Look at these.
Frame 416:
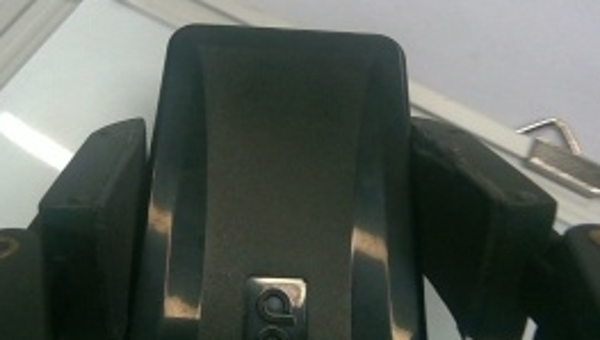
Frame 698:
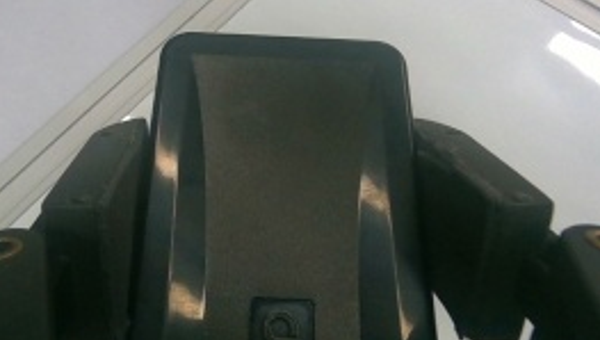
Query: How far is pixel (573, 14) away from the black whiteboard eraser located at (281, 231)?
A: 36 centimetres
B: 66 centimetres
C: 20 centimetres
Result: C
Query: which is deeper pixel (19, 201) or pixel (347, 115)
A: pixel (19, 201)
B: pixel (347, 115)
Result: A
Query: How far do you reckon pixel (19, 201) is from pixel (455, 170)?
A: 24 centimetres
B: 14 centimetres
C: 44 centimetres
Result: B
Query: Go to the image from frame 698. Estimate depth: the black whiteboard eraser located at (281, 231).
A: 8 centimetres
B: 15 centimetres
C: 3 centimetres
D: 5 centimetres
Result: A
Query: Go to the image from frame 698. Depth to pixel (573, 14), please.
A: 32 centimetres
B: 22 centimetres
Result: B
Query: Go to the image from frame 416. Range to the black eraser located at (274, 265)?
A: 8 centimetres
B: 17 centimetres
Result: A
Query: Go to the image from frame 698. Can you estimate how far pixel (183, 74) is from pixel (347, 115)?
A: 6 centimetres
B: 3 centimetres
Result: B
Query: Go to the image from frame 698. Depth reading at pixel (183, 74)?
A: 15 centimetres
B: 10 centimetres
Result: B
